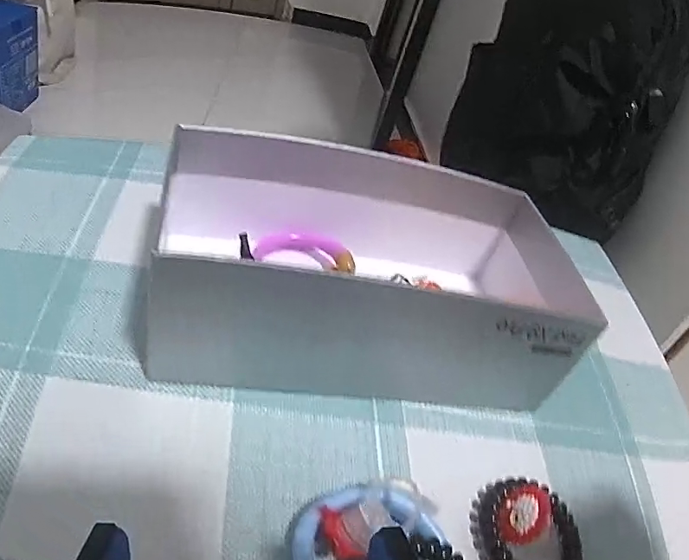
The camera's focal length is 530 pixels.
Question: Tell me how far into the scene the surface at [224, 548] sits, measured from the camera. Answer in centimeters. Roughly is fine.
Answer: about 15 centimeters

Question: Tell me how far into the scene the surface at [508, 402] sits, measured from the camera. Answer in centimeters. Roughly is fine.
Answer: about 23 centimeters

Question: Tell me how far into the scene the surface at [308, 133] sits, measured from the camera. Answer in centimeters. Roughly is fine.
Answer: about 137 centimeters

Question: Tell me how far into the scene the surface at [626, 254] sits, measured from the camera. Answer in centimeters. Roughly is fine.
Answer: about 56 centimeters

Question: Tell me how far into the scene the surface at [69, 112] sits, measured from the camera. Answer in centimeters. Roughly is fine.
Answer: about 118 centimeters

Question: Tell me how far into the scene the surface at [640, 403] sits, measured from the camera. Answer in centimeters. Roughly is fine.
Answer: about 28 centimeters

